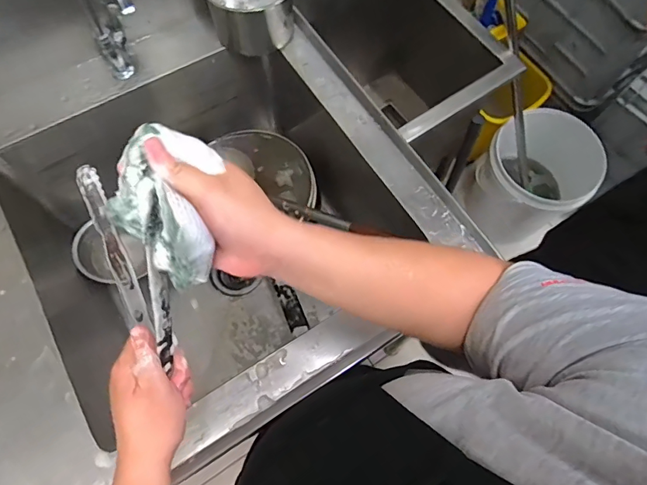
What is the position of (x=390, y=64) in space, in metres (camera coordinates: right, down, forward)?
(0.214, -0.564, 1.393)

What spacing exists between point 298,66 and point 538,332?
0.641m

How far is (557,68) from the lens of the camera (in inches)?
51.32

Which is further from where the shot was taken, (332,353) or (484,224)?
(484,224)

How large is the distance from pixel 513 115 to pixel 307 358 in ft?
3.153

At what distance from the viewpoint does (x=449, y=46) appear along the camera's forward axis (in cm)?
116.7

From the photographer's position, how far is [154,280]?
33.8cm

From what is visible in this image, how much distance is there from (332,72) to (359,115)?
9.7 cm

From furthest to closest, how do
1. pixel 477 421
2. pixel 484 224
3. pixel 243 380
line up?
pixel 484 224 > pixel 243 380 > pixel 477 421

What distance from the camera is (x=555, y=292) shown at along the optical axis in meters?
0.319

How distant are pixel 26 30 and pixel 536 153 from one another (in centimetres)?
133.9

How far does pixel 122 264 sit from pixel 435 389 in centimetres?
26.0

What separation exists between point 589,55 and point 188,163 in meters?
1.341

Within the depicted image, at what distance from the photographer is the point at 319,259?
343mm

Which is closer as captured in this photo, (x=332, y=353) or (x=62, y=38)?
(x=332, y=353)

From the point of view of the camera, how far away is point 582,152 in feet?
4.111

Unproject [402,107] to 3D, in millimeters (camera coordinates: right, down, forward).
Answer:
(263, -444, 1449)

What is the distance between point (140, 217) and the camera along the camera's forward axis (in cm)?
30.9

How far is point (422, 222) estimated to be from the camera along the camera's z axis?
0.652 metres

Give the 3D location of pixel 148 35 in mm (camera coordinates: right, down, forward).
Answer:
(-304, -360, 779)

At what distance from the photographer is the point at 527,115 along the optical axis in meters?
1.358

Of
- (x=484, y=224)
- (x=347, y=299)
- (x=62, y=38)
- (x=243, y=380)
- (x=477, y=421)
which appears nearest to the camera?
(x=477, y=421)

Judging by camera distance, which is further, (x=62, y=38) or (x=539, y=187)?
(x=539, y=187)
